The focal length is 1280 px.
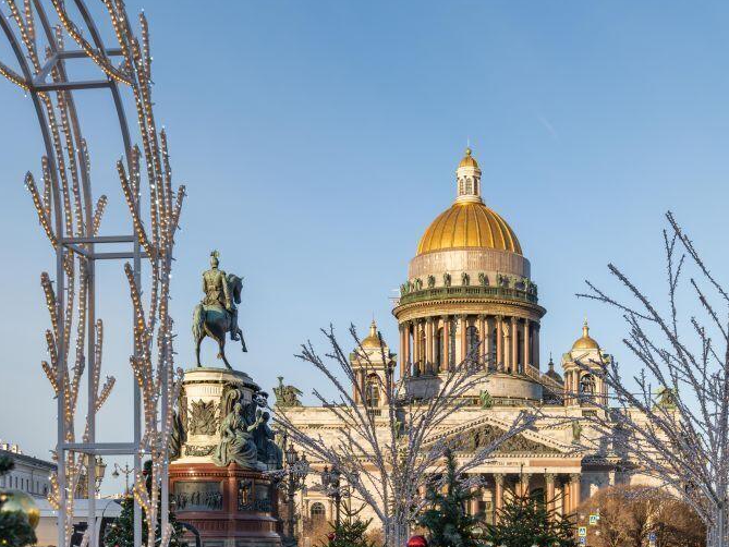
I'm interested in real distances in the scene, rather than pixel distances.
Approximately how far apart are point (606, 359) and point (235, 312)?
679 inches

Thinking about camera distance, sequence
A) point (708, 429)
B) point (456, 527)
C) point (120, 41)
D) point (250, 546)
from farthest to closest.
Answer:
point (250, 546) > point (456, 527) > point (708, 429) > point (120, 41)

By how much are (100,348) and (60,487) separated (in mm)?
1298

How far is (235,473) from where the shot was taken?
34.4m

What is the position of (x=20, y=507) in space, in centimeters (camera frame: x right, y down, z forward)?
(-163, 111, 616)

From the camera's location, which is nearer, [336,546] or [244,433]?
[336,546]

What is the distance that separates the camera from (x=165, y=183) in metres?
11.5

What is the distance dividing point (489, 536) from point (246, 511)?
10223 millimetres

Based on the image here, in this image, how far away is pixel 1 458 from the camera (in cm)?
618

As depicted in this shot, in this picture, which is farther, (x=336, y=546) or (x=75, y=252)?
(x=336, y=546)

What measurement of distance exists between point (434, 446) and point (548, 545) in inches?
266

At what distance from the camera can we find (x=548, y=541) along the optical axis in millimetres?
27187

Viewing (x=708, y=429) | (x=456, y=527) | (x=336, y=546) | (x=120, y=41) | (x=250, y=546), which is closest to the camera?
(x=120, y=41)

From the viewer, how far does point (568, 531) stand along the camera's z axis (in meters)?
28.4

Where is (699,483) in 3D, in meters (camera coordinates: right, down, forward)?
(4.31, 2.70, 16.30)

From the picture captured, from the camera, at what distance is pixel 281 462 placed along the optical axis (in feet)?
133

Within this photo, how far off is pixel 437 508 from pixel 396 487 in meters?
6.56

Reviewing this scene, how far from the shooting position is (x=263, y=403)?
35.2 metres

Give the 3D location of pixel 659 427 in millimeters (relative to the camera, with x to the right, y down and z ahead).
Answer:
(4025, 2104, 17276)

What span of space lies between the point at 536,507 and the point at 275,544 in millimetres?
9669

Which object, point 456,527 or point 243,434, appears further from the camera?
point 243,434

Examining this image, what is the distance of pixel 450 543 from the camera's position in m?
20.4

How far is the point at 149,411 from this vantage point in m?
11.5
